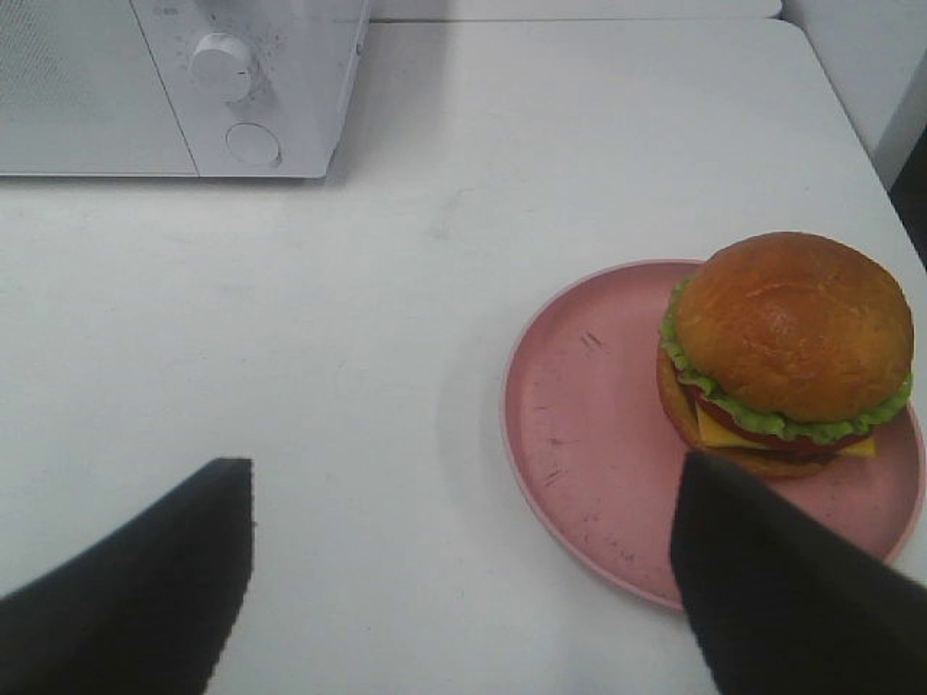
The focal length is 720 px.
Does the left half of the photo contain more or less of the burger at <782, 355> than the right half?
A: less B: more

A

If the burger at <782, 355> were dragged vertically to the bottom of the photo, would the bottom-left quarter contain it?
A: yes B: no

B

